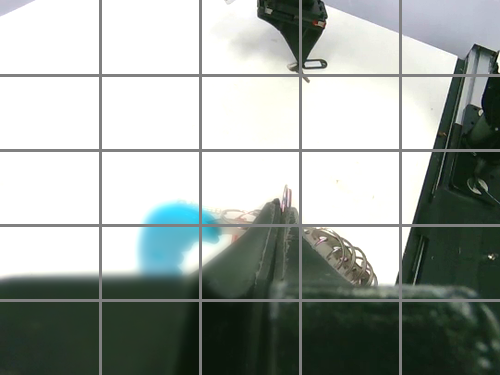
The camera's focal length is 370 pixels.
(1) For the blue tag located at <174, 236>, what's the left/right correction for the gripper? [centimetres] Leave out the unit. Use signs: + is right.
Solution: -5.6
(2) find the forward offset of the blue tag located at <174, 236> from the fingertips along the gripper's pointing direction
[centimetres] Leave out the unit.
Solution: 0.9
